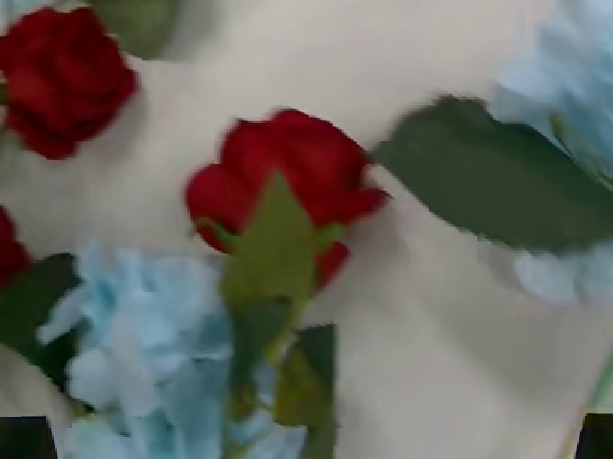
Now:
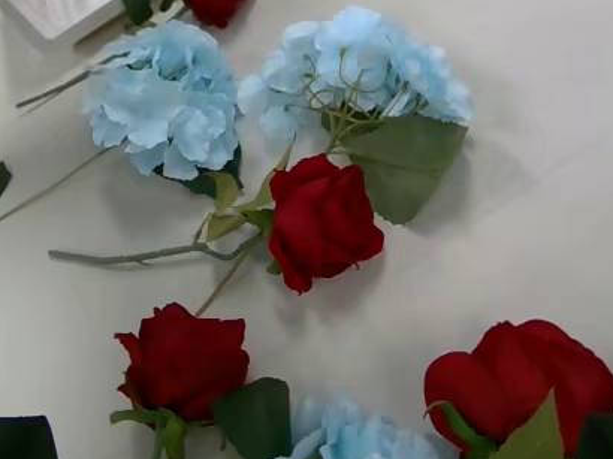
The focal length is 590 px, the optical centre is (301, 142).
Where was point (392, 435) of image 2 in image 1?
[157, 267]
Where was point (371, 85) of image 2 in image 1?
out of view
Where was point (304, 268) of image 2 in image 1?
[58, 133]
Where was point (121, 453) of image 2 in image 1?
out of view
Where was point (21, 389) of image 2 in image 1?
out of view
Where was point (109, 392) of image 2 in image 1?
out of view
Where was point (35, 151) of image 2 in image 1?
out of view
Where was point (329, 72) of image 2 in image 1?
out of view
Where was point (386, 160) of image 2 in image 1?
out of view
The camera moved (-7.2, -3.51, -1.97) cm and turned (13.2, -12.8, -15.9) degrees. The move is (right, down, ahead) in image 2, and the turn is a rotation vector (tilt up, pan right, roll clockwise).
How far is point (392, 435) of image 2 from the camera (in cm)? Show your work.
In image 1: (157, 267)
Lens distortion: small
With the camera's turn undone = (157, 267) rotated by (-13.2, 12.8, 15.9) degrees = (236, 381)
Shift in x = 236 - 392 = -156 px
Pixels from centre = 236 - 301 = -65 px
Depth = (focal length · move right - pixels from centre · move ahead) / shift = (590 · (-7.2) - (-65) · (-1.97)) / (-156) = (-4248 - 128.05) / (-156) = -4376.05 / (-156) = 28.1 cm
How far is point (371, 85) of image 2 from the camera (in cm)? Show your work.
In image 1: out of view, so can't triangulate
Depth ≈ 43.8 cm
